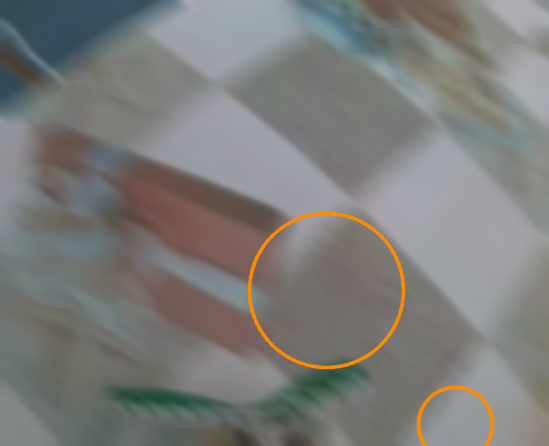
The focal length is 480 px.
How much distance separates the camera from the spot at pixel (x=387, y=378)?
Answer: 14.1 cm.
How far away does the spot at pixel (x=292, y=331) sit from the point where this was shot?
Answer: 14.1 cm, roughly.
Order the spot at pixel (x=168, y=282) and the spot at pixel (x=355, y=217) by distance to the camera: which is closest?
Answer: The spot at pixel (x=168, y=282), by the look of it.
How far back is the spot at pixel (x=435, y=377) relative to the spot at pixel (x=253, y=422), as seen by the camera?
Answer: Around 4.5 cm deeper.
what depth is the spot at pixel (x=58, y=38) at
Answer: I'd estimate 17.3 cm.
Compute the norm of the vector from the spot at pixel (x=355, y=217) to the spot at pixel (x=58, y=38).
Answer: The distance is about 13.7 cm.
